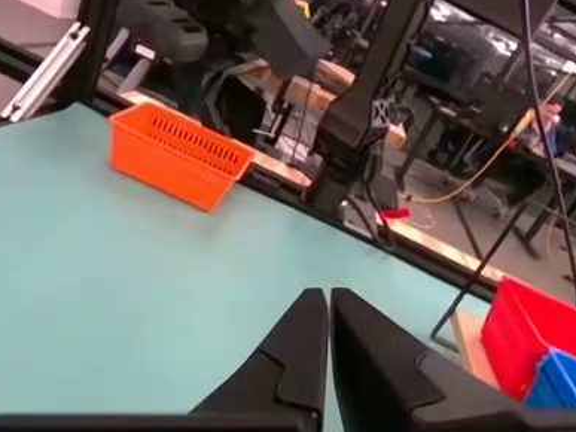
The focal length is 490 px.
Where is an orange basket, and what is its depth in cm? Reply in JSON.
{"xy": [173, 154], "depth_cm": 50.1}
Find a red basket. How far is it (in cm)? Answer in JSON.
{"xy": [560, 332], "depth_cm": 46.3}
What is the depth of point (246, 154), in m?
0.588
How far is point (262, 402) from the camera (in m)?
0.060
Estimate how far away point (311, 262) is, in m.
0.540
